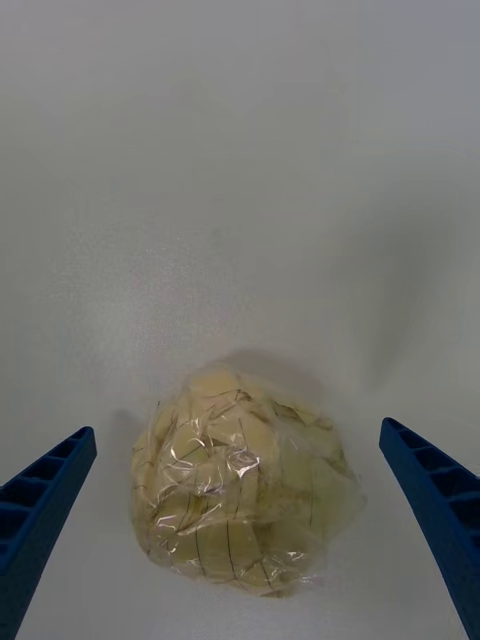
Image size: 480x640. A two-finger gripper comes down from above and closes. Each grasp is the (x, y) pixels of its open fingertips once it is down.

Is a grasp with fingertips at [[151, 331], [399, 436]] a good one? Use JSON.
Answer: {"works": false, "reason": "slips"}

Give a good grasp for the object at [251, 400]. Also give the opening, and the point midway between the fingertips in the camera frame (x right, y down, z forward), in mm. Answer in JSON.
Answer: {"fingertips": [[97, 452], [379, 472]], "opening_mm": 90, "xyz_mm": [0, 44, 124]}

